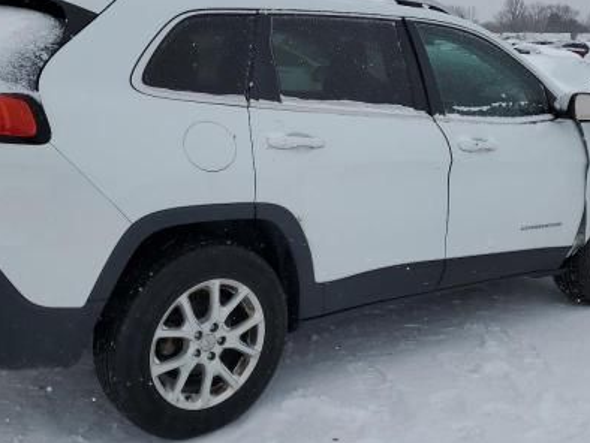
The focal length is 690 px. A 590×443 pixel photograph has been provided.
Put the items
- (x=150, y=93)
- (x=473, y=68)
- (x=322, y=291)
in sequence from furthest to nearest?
(x=473, y=68) > (x=322, y=291) > (x=150, y=93)

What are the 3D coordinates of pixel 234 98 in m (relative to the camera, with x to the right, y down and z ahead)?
(-0.23, -0.46, 2.57)

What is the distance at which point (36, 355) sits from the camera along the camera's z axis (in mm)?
2358

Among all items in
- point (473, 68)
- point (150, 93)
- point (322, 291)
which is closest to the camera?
point (150, 93)

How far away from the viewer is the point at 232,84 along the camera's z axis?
259 cm

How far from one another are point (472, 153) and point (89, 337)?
1.88m

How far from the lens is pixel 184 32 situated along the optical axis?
2.51 meters

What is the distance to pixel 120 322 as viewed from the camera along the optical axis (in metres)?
2.43

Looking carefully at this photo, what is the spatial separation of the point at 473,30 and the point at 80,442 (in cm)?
260

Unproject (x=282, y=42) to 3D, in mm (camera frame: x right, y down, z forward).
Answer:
(-52, -728, 2774)

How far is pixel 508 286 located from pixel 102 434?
279cm

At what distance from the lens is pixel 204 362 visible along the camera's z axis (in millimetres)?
2628

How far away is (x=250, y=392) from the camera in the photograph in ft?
9.11

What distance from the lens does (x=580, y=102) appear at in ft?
11.7

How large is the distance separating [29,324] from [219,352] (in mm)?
710

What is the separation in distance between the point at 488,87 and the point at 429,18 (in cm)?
49

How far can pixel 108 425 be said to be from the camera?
2.80 meters

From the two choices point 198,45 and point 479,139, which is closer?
point 198,45

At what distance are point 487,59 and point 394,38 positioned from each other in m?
0.65

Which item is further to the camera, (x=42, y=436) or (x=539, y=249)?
(x=539, y=249)

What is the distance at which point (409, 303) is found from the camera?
4104mm

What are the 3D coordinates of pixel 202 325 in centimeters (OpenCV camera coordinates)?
(-34, 39, 259)
